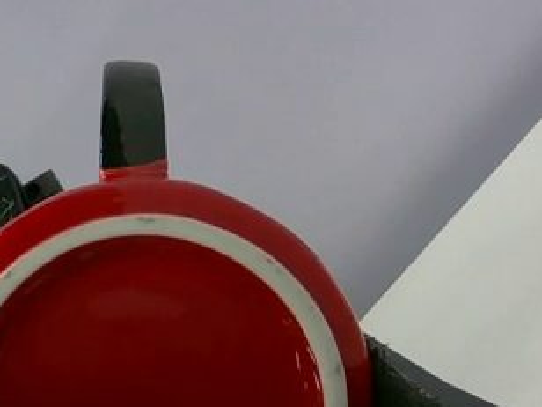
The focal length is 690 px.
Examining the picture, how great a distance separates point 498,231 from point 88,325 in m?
0.645

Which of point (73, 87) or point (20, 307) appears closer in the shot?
point (20, 307)

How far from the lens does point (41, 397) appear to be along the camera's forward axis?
0.361 feet

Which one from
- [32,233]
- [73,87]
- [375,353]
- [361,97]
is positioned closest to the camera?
[32,233]

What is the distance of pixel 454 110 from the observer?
811 millimetres

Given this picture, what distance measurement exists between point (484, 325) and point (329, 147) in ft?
0.821

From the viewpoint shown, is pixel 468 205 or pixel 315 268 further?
pixel 468 205

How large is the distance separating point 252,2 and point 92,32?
0.535ft

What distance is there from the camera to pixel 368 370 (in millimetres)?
125

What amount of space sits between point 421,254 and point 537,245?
139mm

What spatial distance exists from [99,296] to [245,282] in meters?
0.025

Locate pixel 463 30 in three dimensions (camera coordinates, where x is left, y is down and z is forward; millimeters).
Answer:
(-200, -182, 788)

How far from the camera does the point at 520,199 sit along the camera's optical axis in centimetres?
71.6

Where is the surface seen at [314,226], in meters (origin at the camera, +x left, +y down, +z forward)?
(-0.046, 0.027, 0.799)

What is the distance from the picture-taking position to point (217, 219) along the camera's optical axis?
11.6 centimetres

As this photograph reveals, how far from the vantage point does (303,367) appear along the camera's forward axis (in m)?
0.118

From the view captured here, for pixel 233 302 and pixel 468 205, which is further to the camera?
pixel 468 205

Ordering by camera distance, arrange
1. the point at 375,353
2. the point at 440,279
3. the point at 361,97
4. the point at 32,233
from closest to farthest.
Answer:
the point at 32,233
the point at 375,353
the point at 440,279
the point at 361,97

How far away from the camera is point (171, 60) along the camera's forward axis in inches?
27.56

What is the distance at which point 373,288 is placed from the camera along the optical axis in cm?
84.3

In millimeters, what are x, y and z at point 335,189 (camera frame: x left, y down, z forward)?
(-69, -15, 794)

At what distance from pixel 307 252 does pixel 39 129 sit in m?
0.611

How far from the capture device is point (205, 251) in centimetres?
11.6
